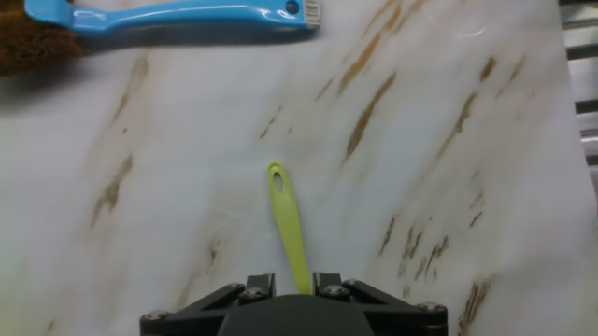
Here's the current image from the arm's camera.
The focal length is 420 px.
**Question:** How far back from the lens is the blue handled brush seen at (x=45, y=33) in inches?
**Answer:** approx. 10.2in

